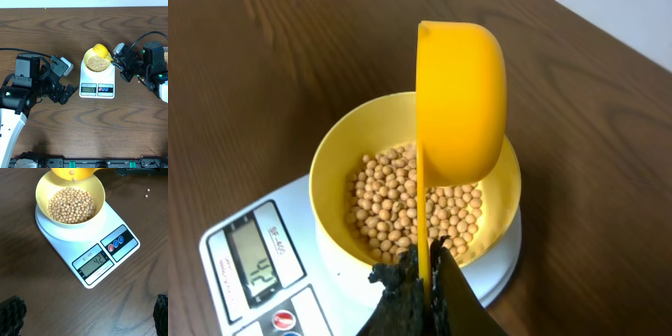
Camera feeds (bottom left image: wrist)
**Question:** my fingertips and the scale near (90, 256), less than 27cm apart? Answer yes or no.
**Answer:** yes

